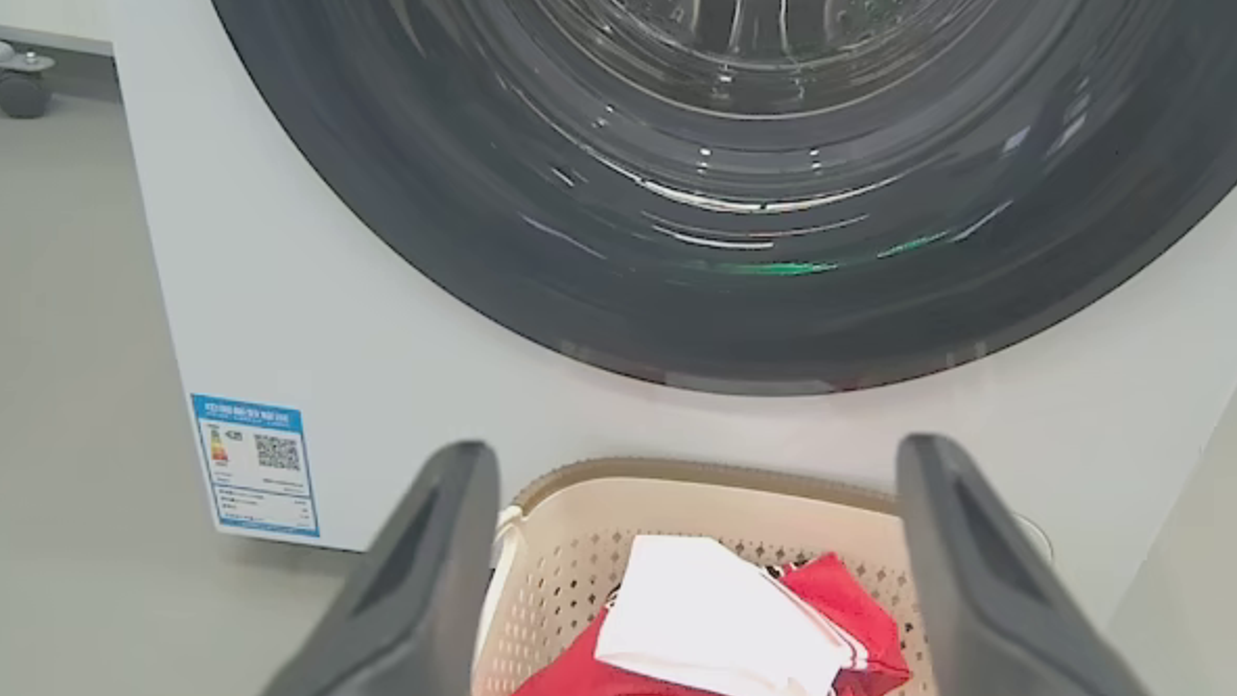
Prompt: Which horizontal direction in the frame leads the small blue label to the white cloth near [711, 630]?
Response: right

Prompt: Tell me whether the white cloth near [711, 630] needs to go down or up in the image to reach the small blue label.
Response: up

